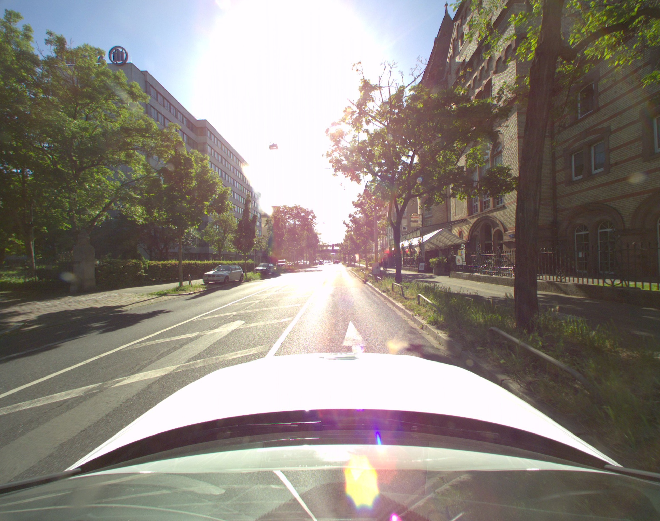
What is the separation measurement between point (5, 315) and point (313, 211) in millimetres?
48382

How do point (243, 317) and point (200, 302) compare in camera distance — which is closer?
point (243, 317)

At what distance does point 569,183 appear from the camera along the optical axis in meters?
13.6

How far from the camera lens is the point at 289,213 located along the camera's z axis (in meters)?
53.7

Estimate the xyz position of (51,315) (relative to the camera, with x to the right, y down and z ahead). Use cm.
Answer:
(-915, 181, 797)

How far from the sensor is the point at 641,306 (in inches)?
217

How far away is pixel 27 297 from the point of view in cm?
1077

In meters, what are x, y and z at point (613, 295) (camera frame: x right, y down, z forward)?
(6.97, 0.90, 6.16)

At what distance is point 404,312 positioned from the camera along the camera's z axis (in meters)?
7.22

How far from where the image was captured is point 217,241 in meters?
42.8

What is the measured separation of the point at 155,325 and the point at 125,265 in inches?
496

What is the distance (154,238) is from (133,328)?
3858 centimetres

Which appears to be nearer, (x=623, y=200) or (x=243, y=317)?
(x=243, y=317)

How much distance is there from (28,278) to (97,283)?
3.46m

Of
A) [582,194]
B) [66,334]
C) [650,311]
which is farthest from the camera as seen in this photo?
[582,194]

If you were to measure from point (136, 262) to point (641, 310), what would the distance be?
73.0ft

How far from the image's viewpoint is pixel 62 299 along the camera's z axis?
36.4ft

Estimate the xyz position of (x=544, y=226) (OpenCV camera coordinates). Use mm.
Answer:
(12310, -1861, 14474)

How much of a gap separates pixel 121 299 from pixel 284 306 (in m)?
8.31

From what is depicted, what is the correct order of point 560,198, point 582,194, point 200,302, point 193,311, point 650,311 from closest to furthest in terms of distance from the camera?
point 650,311 < point 193,311 < point 200,302 < point 582,194 < point 560,198

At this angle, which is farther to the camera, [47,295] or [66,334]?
[47,295]

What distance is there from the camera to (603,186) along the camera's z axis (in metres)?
11.9

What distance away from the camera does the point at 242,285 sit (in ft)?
58.3
